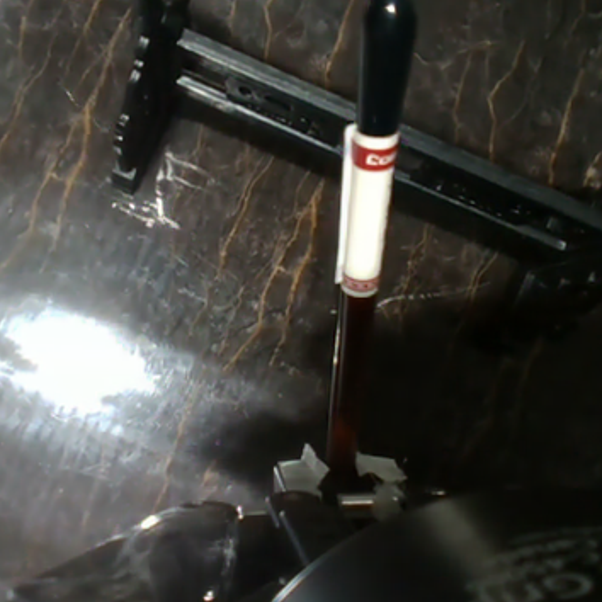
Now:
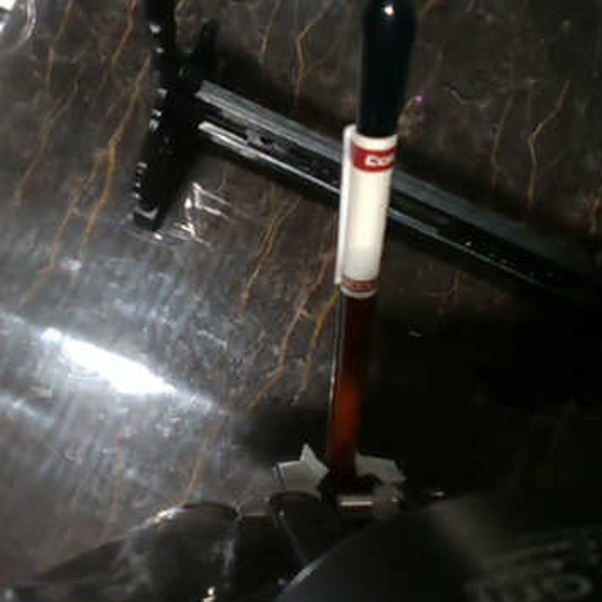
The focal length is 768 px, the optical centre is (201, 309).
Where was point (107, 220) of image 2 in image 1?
[85, 183]
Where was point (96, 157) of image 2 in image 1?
[71, 121]
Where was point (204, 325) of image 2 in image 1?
[184, 284]
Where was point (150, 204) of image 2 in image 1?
[128, 165]
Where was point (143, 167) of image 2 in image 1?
[126, 119]
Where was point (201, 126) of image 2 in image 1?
[179, 81]
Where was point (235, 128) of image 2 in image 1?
[213, 81]
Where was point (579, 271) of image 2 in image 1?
[545, 204]
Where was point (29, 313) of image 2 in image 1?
[10, 278]
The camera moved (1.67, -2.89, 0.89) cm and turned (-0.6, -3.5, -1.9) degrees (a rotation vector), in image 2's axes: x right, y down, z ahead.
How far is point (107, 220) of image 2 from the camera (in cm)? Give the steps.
Match in image 1: (85, 183)
Lens distortion: small
With the camera's turn undone = (85, 183) rotated by (0.6, 3.5, 1.9) degrees = (137, 173)
Disparity in y = 173 - 220 = -47 px
Pixels from centre = 173 - 309 = -136 px
Depth = (focal length * move down - pixels from centre * move ahead) / disparity = (768 * (-2.89) - (-136) * 0.89) / (-47) = (-2219.52 - (-121.04)) / (-47) = -2098.48 / (-47) = 44.6 cm
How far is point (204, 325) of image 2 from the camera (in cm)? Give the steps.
Match in image 1: (184, 284)
Lens distortion: small
With the camera's turn undone = (184, 284) rotated by (0.6, 3.5, 1.9) degrees = (232, 276)
Disparity in y = 276 - 325 = -49 px
Pixels from centre = 276 - 309 = -33 px
Depth = (focal length * move down - pixels from centre * move ahead) / disparity = (768 * (-2.89) - (-33) * 0.89) / (-49) = (-2219.52 - (-29.37)) / (-49) = -2190.15 / (-49) = 44.7 cm
